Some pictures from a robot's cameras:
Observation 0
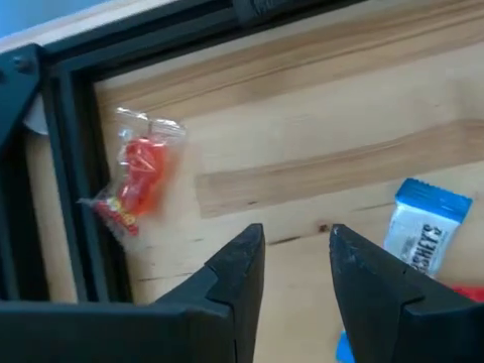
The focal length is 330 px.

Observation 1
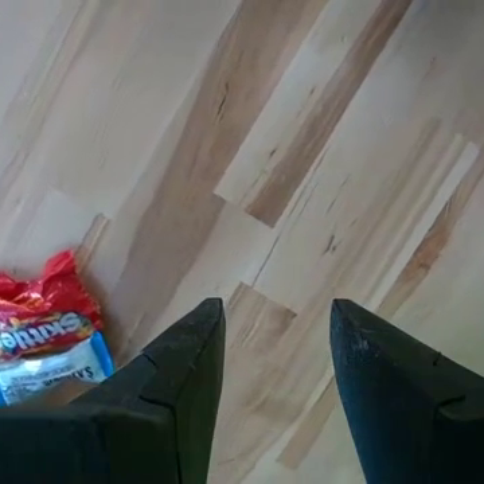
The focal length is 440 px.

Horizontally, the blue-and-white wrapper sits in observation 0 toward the right.
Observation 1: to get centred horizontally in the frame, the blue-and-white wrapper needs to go right.
